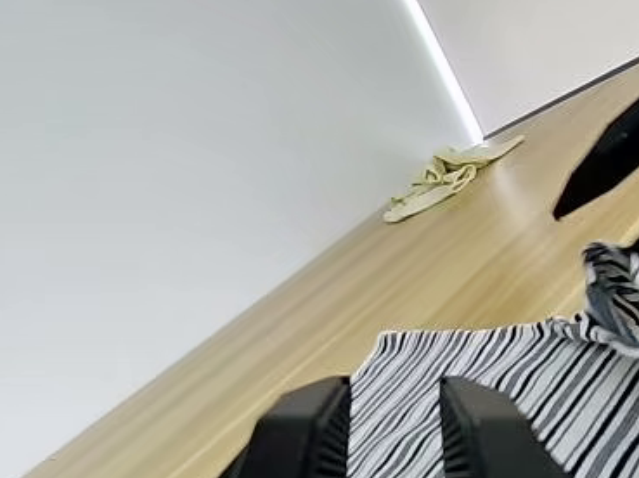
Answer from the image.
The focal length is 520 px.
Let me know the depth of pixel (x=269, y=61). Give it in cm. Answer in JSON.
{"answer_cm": 94.4}
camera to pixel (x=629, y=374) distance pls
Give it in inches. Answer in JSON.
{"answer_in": 9.0}
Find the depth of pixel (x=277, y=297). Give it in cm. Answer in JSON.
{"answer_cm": 82.7}
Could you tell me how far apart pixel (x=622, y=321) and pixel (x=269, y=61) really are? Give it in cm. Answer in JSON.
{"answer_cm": 81.1}
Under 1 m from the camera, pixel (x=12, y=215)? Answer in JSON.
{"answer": true}
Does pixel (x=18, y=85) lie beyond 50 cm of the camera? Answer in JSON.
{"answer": true}
